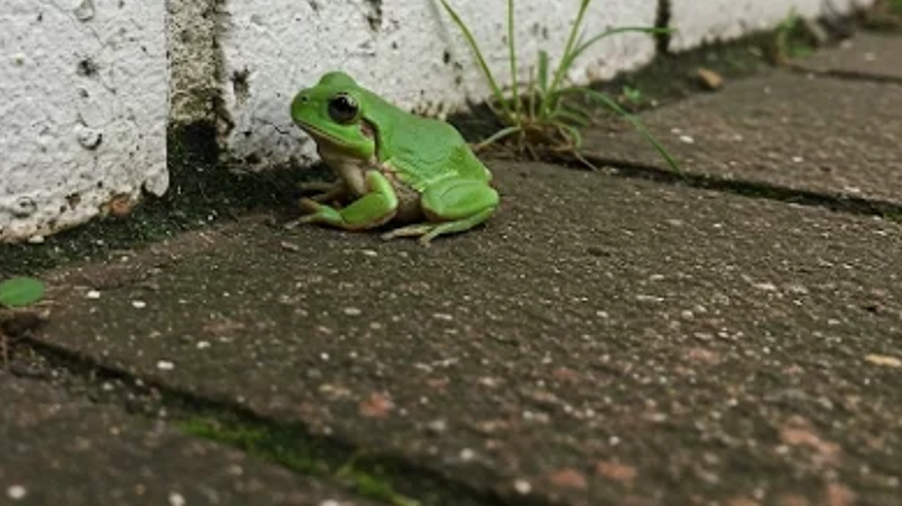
**Not the length, the width: how wide is the green tree frog located at (389, 165), in cm? Roughly is fine. Just the number.**
3

**Give an estimate of the distance between the green grass tuft located at (551, 77) and the green tree frog located at (389, 165). Answer in cm. Roughly is fine. Just the number.**
14

**Need the closer of the green grass tuft located at (551, 77) and the green tree frog located at (389, 165) to the camera.**
green tree frog

**How big is the green tree frog located at (389, 165) along its longest side, in cm? Roughly is fine. Just the number.**
6

